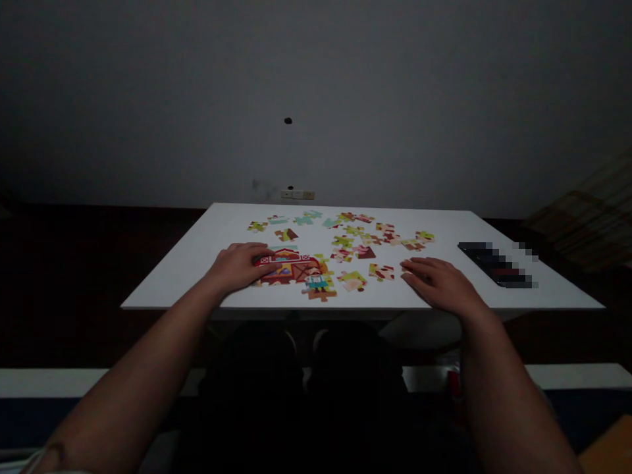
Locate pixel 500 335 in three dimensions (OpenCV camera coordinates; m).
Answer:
(0.279, 0.196, 0.312)

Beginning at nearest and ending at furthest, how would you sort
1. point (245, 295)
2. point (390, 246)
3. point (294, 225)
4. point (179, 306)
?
1. point (179, 306)
2. point (245, 295)
3. point (390, 246)
4. point (294, 225)

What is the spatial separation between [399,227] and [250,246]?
1.388 feet

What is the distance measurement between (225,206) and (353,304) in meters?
0.54

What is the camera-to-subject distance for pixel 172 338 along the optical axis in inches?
11.38

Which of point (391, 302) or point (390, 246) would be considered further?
point (390, 246)

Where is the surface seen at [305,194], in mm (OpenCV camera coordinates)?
(-78, -429, 1535)

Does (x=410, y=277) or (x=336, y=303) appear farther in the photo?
(x=410, y=277)

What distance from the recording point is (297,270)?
16.98 inches

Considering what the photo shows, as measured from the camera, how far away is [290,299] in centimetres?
37.4

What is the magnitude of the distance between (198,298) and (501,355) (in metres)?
0.47

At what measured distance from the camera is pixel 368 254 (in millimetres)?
487

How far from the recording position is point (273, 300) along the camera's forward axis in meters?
0.37

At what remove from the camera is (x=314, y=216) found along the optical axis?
0.62 meters

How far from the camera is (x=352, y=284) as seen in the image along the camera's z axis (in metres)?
0.41

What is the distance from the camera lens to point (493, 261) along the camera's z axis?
478 millimetres

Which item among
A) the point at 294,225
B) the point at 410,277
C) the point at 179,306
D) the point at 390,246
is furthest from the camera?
the point at 294,225

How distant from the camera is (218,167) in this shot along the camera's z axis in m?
1.25

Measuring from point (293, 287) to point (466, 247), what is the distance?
1.507 feet

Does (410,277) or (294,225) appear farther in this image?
(294,225)

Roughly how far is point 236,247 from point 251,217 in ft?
0.67

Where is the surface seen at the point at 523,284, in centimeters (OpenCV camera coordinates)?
(44.5, 13.5, 43.9)

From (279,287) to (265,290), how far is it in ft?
0.09
